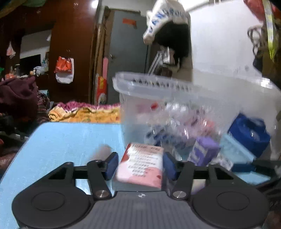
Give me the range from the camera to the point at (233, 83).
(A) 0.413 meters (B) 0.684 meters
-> B
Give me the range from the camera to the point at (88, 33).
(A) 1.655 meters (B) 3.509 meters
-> A
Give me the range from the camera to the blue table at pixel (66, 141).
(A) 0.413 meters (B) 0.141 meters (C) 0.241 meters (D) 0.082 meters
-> C
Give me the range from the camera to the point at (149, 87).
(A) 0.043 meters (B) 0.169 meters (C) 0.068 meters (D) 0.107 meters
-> B
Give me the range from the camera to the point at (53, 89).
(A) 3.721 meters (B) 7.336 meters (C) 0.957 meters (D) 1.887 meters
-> D
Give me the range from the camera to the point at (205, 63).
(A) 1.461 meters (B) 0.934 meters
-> B
